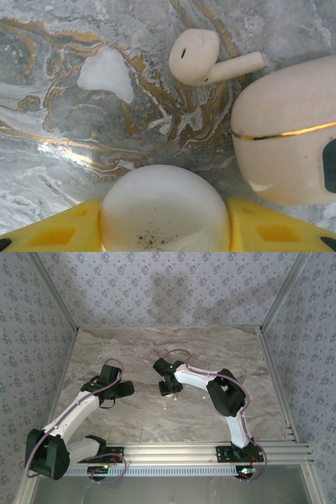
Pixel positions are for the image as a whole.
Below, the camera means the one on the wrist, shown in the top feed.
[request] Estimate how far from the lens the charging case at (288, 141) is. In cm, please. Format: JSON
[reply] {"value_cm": 6.6}
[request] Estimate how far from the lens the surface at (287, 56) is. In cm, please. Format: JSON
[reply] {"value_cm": 8.1}
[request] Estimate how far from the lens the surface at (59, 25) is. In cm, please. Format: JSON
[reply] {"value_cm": 8.1}
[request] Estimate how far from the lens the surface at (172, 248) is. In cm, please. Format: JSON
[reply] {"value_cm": 7.7}
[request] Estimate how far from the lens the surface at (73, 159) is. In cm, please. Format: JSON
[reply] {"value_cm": 9.7}
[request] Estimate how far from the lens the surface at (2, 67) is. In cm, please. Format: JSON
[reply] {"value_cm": 8.7}
